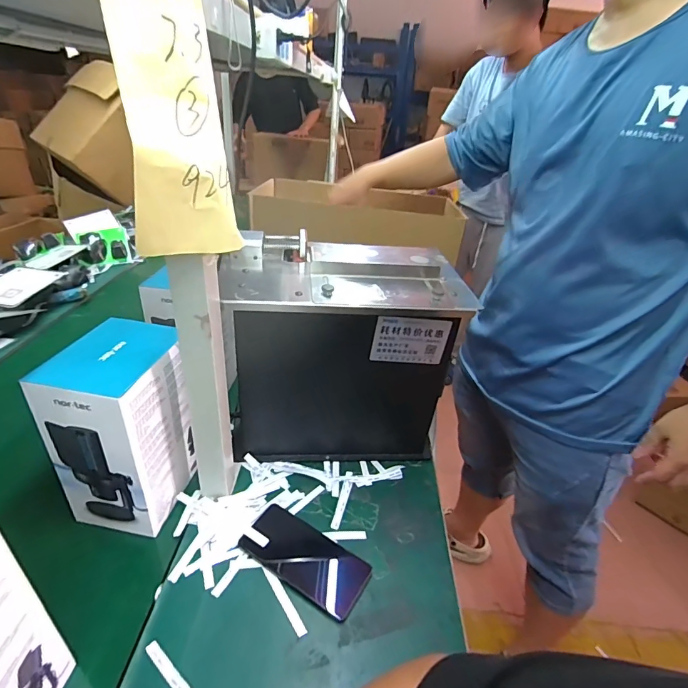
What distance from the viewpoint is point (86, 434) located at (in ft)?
1.47

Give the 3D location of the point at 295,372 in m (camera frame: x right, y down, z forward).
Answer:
(-0.081, 0.048, 0.678)

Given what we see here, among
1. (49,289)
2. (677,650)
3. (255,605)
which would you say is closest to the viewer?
(255,605)

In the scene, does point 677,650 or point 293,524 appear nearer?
point 293,524

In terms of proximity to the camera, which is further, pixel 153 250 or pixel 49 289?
pixel 49 289

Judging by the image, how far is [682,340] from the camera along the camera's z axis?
24.52 inches

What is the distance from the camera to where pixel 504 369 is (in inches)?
30.81

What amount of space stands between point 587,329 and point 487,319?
19.7 cm

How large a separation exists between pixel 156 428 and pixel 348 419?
1.043 ft

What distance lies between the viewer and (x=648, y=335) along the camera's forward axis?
0.63 m

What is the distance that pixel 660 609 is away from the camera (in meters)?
1.41

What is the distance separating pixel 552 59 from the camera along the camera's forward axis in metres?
0.71

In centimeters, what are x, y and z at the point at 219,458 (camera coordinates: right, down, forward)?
(-16.4, 15.0, 53.2)

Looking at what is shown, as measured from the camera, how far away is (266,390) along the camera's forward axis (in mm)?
665

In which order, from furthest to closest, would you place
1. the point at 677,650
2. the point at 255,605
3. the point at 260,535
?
the point at 677,650
the point at 260,535
the point at 255,605

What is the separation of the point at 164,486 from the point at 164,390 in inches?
5.51

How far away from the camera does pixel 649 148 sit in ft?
1.71

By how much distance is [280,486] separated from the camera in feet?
1.99

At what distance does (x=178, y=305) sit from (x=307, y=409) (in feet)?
1.08

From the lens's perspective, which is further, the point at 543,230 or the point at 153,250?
the point at 543,230

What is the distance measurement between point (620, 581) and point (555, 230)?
4.800 ft

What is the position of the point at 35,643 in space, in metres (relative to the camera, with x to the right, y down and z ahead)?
(-0.266, 0.257, 0.348)

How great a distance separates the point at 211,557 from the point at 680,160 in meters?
0.76
